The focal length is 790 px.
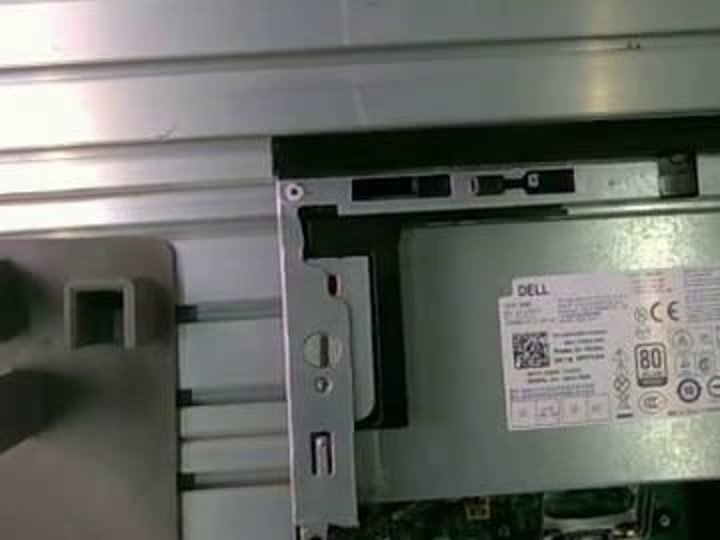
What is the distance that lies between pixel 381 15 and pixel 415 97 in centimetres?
4.3

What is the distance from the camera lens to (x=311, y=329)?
0.672 feet

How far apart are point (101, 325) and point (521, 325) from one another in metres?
0.203

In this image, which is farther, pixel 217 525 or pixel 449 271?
pixel 217 525

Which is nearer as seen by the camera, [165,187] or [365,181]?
[365,181]

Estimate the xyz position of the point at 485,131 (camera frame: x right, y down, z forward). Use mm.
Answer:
(33, -37, 213)

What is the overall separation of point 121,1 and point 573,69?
221 mm

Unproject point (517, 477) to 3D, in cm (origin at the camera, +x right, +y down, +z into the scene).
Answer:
(4.3, 5.7, 22.4)

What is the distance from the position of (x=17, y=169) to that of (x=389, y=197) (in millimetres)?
234

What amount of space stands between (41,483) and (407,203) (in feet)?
0.814

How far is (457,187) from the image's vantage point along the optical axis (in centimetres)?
21.3

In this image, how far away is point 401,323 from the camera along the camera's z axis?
20.9cm

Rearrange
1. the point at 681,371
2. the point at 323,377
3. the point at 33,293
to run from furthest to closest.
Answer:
the point at 33,293, the point at 681,371, the point at 323,377

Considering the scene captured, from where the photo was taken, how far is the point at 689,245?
227 millimetres

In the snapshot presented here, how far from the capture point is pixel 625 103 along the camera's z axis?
0.389 m

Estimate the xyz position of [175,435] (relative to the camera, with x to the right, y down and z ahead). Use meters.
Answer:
(-0.087, 0.077, 0.368)

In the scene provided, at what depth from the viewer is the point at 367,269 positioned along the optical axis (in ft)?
0.683

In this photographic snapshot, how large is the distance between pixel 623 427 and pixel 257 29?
0.827 feet

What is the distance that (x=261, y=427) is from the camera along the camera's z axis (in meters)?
0.375

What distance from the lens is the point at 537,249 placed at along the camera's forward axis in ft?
0.733

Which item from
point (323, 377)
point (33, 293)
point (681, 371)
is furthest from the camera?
point (33, 293)

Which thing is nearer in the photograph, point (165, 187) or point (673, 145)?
point (673, 145)

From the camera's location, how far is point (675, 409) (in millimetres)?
227
